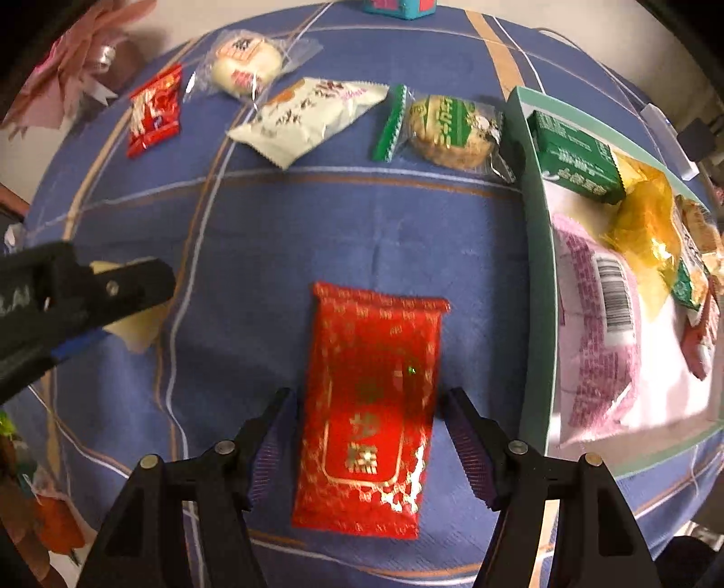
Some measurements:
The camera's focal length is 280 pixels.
**Question:** Locate a green-walled box and estimate the distance from the camera (mm).
**Answer:** 538,316, 109 millimeters

**Question:** Depth-wise, which is further back, point 317,150 or point 533,416?
**Answer:** Point 317,150.

**Question:** Depth to point 502,456, please.
**Answer:** Roughly 69 millimeters.

